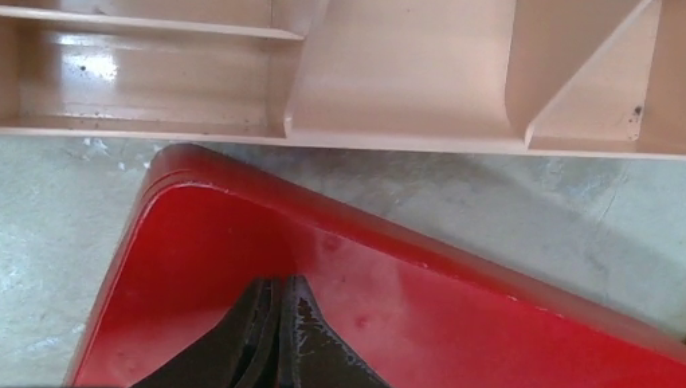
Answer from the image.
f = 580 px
**Question:** From this vantage point, how far off is the box at (367, 38)? (Unit: mm) Tell me briefly.
**Answer:** Depth: 184 mm.

**Question:** How much distance separates the camera from pixel (677, 224)? (Unit: mm) Tell me briefly.
**Answer:** 270 mm or so.

**Question:** Pixel (356, 75) vs pixel (314, 168): is the first one farther from the camera? (Y/N)
**Answer:** N

**Question:** From this vantage point, how far off is pixel (320, 211)? (Unit: mm) Answer in a sentence.
**Answer:** The depth is 164 mm.

